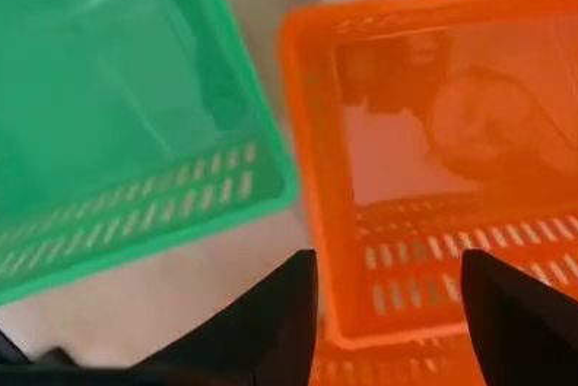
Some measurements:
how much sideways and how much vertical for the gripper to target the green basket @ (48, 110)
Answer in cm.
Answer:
Left: 13 centimetres, then up: 2 centimetres
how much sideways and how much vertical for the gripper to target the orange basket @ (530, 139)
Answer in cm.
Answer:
Right: 7 centimetres, then up: 0 centimetres
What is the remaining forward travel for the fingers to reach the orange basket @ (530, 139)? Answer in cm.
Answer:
10 centimetres
